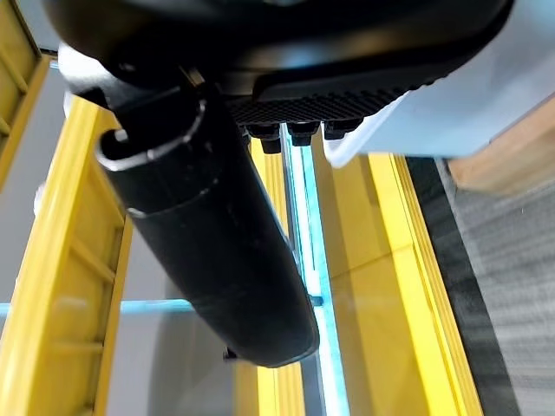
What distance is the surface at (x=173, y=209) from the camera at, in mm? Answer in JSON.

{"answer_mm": 55}

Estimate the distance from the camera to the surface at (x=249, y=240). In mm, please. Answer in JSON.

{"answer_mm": 64}

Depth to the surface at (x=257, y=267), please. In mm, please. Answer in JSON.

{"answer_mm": 69}

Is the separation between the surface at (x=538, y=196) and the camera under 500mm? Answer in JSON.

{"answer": false}

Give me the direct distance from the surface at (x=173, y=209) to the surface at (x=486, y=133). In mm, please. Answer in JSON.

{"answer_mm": 613}

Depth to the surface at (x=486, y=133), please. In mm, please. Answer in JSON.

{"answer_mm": 486}

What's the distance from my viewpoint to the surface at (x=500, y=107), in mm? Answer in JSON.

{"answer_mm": 432}

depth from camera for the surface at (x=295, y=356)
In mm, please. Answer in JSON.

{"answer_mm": 94}

